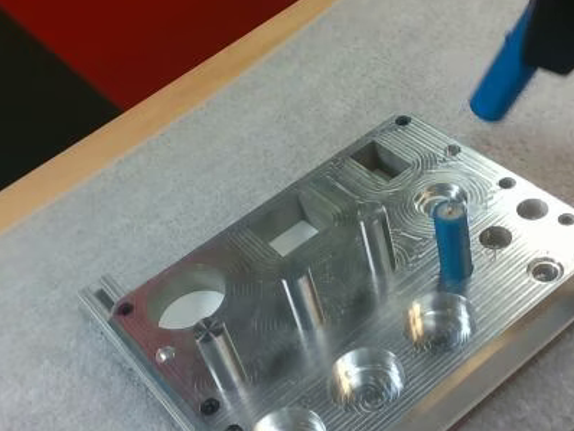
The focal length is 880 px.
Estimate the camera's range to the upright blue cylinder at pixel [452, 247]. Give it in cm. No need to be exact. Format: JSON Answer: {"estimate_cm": 47}
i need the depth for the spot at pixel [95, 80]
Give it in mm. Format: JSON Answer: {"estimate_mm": 1097}
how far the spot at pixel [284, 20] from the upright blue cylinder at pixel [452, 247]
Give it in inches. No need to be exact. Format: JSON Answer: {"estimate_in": 16}
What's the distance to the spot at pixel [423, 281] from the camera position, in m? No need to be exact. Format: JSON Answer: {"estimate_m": 0.49}
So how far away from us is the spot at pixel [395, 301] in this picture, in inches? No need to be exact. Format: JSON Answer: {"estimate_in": 19}
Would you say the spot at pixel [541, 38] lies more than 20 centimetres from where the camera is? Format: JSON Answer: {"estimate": true}
